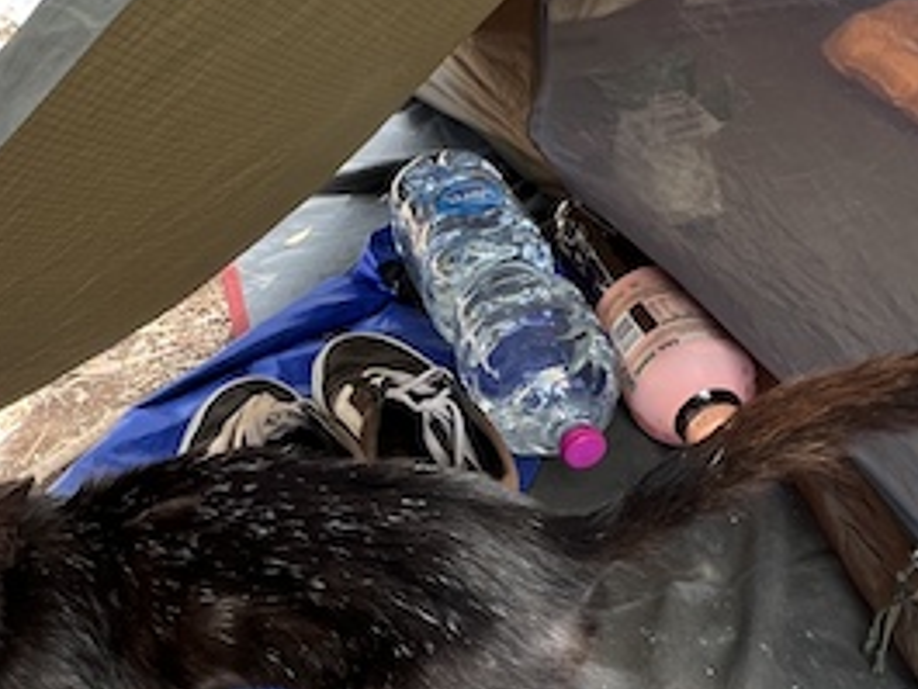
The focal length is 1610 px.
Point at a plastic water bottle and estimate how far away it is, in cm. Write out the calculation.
Pixel: (504, 309)
Edges: (417, 157), (594, 462)
Apparent size = √((594 - 417)² + (462 - 157)²) = 353 px
Physical size ≈ 20.7 cm
Distance = focal length · physical size / apparent size = 1610 · 20.7 / 353 = 94.4 cm
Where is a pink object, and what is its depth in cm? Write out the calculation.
Pixel: (673, 358)
Edges: (621, 278), (715, 427)
Apparent size = √((715 - 621)² + (427 - 278)²) = 176 px
Physical size ≈ 10.1 cm
Distance = focal length · physical size / apparent size = 1610 · 10.1 / 176 = 92.4 cm
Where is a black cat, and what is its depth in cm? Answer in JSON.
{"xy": [296, 618], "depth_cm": 69.4}
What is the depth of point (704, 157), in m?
0.913
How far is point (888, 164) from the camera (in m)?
0.827
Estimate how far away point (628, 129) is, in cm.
96.0
